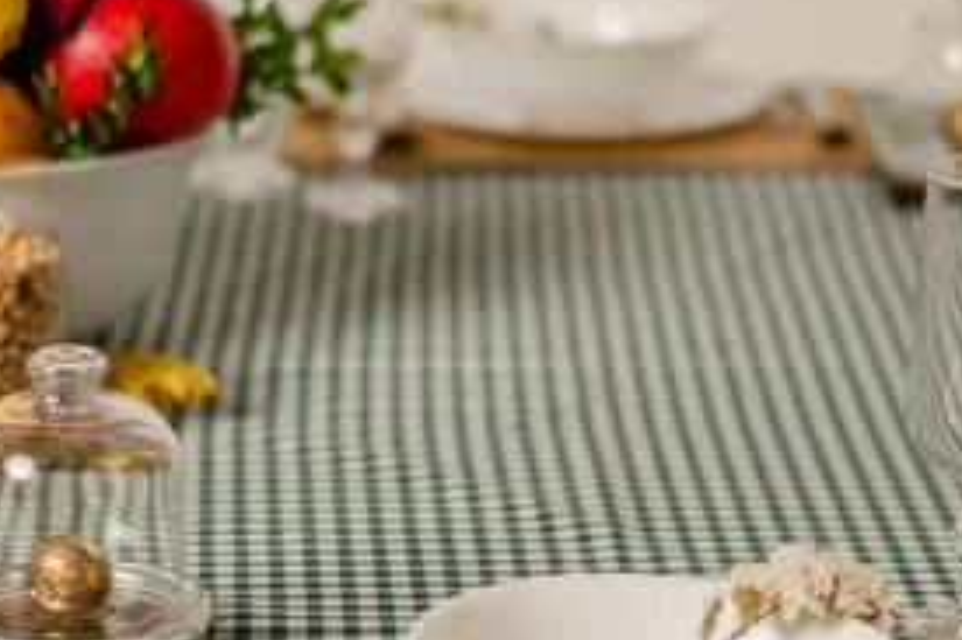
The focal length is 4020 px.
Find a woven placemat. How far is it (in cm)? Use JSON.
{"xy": [697, 152], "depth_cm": 263.4}
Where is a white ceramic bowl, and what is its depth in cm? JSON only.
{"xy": [57, 201], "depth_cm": 214.2}
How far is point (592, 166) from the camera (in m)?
2.615
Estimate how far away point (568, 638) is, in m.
1.692
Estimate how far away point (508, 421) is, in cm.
212.1
